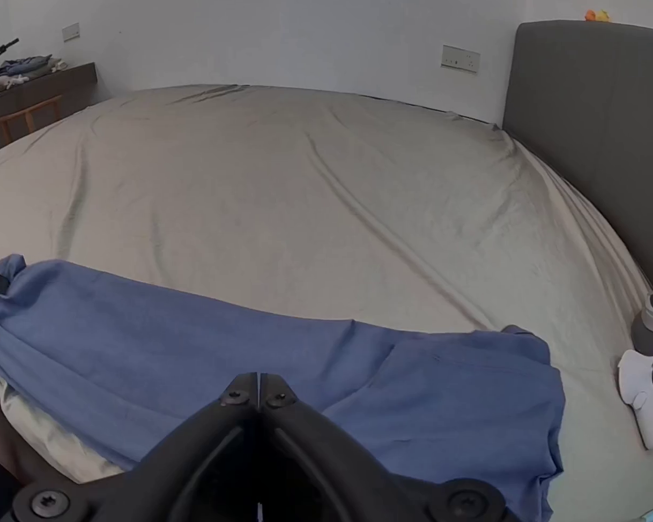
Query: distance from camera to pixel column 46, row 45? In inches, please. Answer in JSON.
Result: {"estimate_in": 40.9}
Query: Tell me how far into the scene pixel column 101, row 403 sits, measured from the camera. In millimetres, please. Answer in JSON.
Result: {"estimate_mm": 167}
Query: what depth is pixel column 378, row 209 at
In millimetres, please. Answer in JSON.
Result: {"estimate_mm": 457}
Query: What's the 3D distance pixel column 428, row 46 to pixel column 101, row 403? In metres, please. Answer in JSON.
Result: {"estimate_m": 1.497}
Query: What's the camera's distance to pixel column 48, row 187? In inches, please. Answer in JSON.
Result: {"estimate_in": 17.0}
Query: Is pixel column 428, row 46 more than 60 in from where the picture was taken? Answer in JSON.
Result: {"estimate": false}
